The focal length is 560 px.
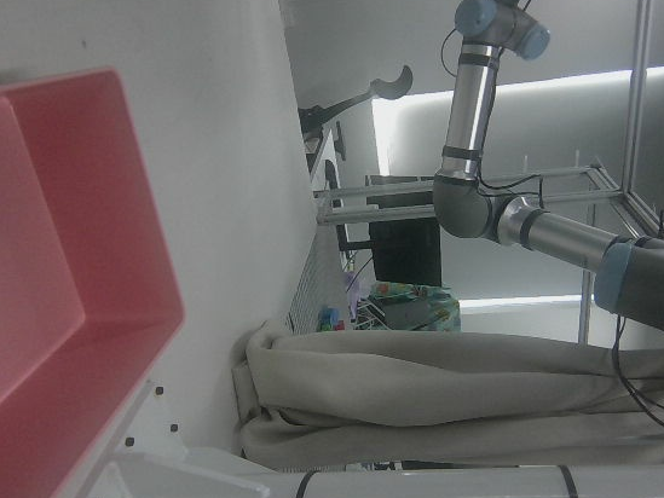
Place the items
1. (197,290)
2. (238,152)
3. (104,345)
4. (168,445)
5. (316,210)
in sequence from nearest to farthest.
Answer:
(104,345), (168,445), (197,290), (238,152), (316,210)

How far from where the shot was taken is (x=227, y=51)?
104.6 centimetres

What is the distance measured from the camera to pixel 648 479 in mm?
509

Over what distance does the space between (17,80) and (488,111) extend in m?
0.877

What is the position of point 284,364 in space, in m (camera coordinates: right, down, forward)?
(-0.076, 0.187, 0.899)

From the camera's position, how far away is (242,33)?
1.139m

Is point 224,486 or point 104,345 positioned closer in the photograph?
point 104,345

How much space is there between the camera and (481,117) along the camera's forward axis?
1.120 meters

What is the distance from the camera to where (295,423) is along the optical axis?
0.940 metres

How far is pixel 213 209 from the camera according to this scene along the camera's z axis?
2.980 feet

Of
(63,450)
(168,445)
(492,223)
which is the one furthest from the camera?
(492,223)

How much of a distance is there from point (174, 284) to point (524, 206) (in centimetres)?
85.8

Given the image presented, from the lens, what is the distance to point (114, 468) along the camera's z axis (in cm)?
56.0

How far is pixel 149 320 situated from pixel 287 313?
766 millimetres

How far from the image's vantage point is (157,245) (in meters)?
0.515

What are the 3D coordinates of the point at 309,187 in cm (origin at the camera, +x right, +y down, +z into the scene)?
(-6.8, -18.2, 166.1)

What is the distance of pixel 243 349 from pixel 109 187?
55.0 cm

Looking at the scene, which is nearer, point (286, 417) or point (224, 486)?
point (224, 486)

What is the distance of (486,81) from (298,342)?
2.090 feet

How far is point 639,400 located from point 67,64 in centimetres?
90.8

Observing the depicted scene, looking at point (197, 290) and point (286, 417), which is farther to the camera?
point (286, 417)

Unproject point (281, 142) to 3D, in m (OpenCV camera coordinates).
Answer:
(-0.125, -0.264, 1.382)

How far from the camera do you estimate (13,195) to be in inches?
18.69
